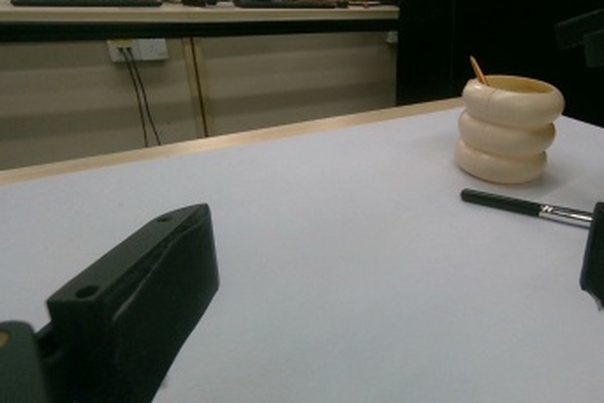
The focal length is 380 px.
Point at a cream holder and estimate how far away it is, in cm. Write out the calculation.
Pixel: (513, 106)
Edges: (458, 121), (554, 137)
Size in pixels = sqrt((554 - 458)**2 + (137 - 121)**2) = 97 px
True size ~ 9.9 cm
Distance from the camera = focal length * true size / size in pixels = 380 * 9.9 / 97 = 38.8 cm
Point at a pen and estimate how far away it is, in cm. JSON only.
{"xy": [574, 217], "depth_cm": 34.9}
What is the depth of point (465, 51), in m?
1.508
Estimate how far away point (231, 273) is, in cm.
27.3
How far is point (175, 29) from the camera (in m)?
1.010
